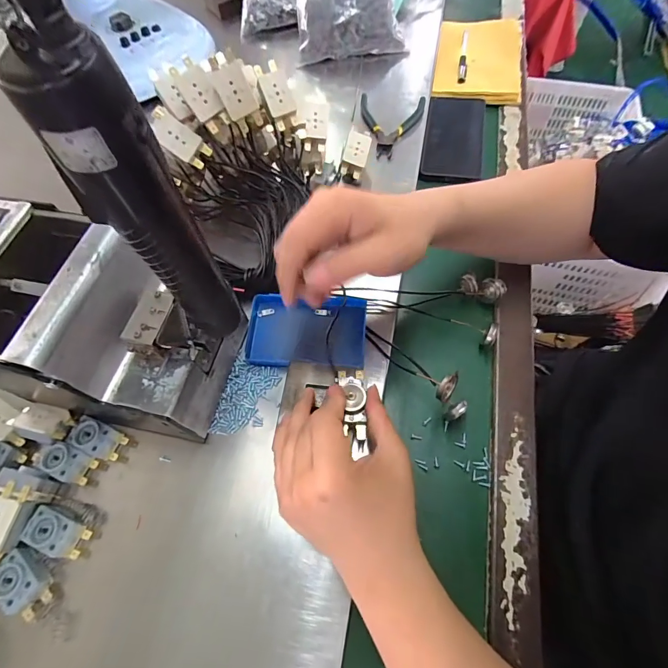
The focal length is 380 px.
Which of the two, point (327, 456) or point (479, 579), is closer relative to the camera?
point (327, 456)

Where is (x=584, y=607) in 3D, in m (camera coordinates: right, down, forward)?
(0.208, 0.227, 0.315)

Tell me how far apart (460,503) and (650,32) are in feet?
9.03

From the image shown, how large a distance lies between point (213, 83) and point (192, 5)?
41.12 inches

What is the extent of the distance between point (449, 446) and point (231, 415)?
201mm

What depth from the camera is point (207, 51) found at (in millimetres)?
620

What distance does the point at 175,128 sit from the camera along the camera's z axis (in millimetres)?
345

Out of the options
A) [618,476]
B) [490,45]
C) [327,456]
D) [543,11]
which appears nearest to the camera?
[327,456]

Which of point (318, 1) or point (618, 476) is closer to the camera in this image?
point (618, 476)

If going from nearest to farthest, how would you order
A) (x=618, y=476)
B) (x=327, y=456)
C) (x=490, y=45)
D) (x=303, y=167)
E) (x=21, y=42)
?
(x=21, y=42) → (x=327, y=456) → (x=618, y=476) → (x=303, y=167) → (x=490, y=45)

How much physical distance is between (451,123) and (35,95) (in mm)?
531

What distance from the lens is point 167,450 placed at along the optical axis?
0.34 m

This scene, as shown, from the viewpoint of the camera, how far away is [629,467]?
28.7cm

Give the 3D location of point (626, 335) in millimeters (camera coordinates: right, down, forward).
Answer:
(705, 3, 915)

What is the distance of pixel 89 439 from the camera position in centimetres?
32.8

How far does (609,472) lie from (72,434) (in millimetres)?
449

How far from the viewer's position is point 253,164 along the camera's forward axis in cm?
43.1

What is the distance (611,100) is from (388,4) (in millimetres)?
1274

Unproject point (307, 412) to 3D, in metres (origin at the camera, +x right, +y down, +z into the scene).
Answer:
(-0.021, 0.061, 0.298)

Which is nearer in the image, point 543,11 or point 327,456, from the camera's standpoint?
point 327,456

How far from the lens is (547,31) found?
4.377ft

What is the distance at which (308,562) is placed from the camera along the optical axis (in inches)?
11.42

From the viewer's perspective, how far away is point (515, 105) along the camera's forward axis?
56.3cm
